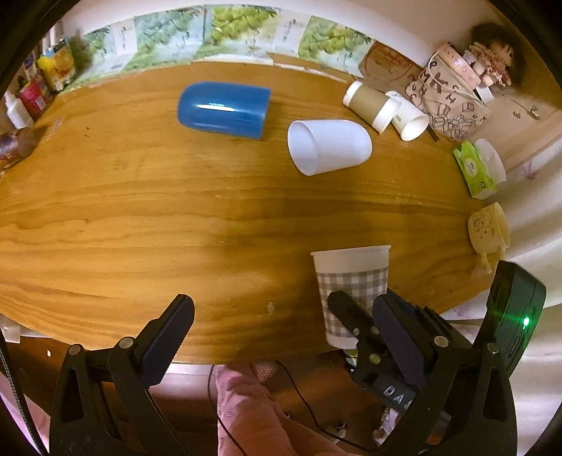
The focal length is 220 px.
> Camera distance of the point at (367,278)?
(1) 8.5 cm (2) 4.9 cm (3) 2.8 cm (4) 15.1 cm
(4) 15.1 cm
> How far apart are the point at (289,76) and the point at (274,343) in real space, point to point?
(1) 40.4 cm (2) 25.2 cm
(1) 40.4 cm
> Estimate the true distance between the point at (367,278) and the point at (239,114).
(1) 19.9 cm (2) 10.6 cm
(1) 19.9 cm
